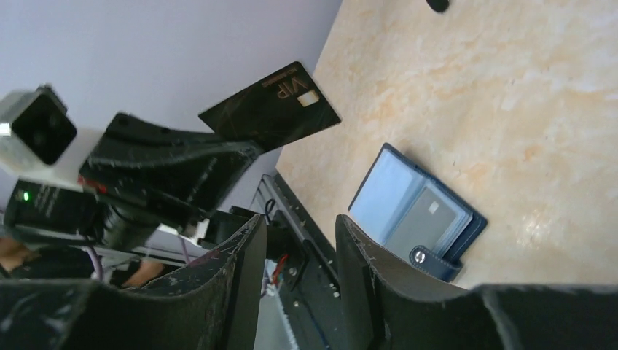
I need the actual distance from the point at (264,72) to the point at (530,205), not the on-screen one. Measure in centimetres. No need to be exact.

~66 cm

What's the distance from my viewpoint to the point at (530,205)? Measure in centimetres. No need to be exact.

It's about 24 cm away.

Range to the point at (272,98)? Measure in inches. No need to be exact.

It's about 8 in away.

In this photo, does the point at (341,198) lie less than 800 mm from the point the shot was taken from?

Yes.

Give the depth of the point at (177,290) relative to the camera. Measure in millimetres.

Roughly 64 mm from the viewpoint.

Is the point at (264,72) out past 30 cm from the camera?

Yes.

